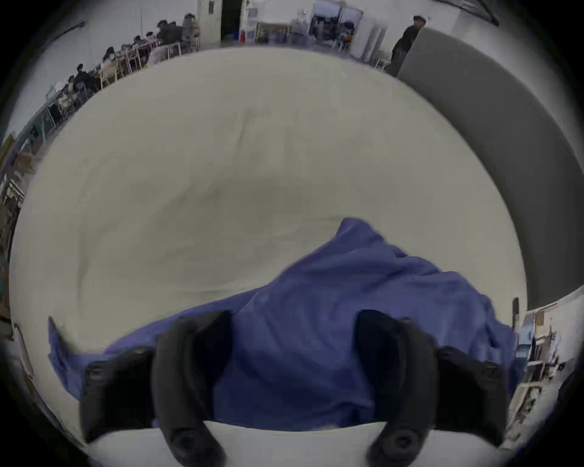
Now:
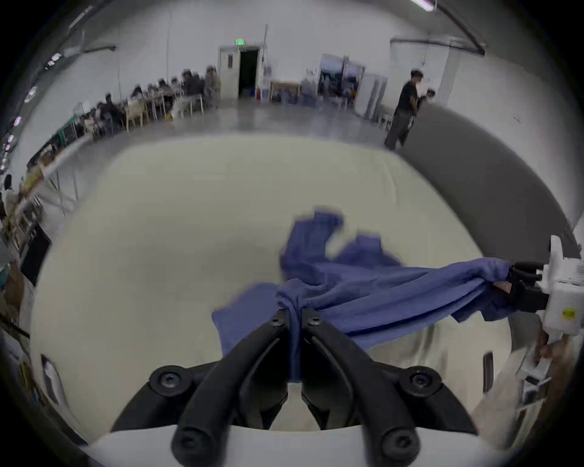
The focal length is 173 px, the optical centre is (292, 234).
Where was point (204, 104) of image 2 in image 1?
[183, 49]
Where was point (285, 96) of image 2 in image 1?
[272, 37]
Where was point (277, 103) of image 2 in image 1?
[264, 43]
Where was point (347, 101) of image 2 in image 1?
[342, 43]
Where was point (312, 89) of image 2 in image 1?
[303, 28]
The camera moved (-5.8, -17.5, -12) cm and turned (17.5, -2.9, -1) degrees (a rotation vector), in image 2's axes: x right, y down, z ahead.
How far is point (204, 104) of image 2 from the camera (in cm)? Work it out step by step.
Match in image 1: (183, 49)
Lens distortion: too large to triangulate
Depth: about 326.8 cm
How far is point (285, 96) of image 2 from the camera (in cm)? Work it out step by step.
Match in image 1: (272, 37)
Lens distortion: too large to triangulate
Depth: about 442.5 cm
